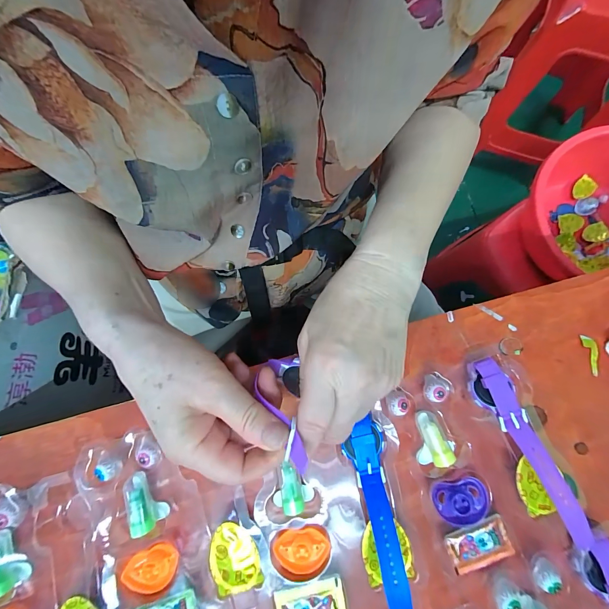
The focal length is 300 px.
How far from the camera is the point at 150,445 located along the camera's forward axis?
0.262m

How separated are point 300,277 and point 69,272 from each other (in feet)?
0.702

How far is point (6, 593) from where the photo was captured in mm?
248

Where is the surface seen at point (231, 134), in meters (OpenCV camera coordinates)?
(-0.047, -0.109, 0.193)

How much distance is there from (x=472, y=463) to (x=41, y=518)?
376mm

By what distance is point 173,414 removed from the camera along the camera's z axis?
17.9 centimetres

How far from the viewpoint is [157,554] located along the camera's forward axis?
255 millimetres

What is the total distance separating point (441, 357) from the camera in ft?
0.974

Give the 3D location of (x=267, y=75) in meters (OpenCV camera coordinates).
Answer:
(-0.022, -0.132, 0.174)

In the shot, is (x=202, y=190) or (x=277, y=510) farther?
(x=277, y=510)

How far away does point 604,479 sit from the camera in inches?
10.64

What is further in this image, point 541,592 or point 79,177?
point 541,592

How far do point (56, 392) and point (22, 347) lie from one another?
9.0 centimetres

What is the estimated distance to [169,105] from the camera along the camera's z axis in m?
0.178

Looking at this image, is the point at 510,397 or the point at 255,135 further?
the point at 510,397

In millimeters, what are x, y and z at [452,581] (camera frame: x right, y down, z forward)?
(122, 229, 248)

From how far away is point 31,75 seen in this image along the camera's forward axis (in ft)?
0.465

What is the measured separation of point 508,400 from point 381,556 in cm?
16.3

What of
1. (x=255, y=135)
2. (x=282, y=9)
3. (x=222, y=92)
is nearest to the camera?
(x=282, y=9)

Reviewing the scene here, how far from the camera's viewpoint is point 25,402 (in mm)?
384

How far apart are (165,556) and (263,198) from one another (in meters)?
0.312

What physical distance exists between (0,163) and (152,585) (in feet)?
1.128

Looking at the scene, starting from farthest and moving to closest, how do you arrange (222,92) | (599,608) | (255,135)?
(599,608)
(255,135)
(222,92)
